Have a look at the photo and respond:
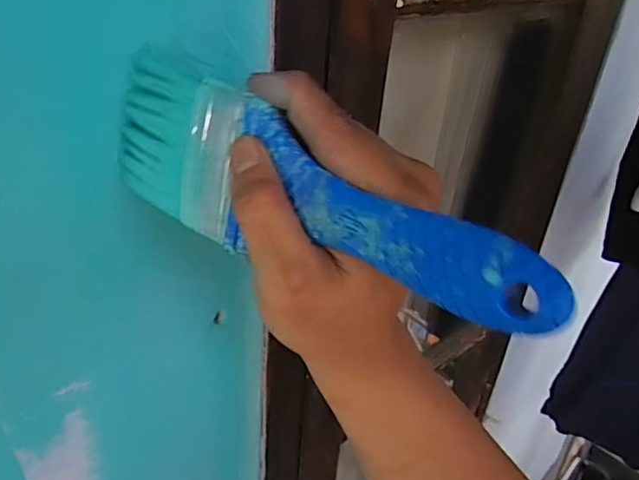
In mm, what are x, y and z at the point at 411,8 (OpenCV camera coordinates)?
(64, -160, 372)

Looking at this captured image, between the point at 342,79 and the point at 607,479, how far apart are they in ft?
5.539

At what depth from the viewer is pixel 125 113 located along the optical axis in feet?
0.853

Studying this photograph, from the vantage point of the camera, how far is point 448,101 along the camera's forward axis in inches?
23.52

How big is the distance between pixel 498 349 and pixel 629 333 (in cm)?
38.5

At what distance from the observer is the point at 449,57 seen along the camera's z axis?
1.829 feet

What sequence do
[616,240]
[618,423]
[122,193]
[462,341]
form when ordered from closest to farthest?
[122,193] → [462,341] → [616,240] → [618,423]

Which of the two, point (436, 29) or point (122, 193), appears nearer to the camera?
point (122, 193)

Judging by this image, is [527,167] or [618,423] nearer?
[527,167]

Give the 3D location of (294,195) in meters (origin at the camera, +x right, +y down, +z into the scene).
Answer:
(-0.009, -0.016, 0.201)

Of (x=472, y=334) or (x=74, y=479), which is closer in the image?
(x=74, y=479)

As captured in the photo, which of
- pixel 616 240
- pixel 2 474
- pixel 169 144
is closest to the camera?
pixel 169 144

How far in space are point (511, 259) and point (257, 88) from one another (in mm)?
114

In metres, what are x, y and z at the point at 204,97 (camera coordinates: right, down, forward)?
(-0.048, -0.059, 0.225)

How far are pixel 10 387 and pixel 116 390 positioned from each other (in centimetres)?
6.4

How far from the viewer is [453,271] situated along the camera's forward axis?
0.160 meters

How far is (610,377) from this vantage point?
1095mm

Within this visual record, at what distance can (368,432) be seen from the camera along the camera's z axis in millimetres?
252

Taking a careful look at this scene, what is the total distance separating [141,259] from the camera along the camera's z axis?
29.4 centimetres

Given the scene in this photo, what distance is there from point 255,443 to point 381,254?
0.342 metres

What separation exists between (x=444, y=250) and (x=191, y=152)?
123mm

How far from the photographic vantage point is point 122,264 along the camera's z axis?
28.9 centimetres

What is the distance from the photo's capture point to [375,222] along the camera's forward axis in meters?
0.180
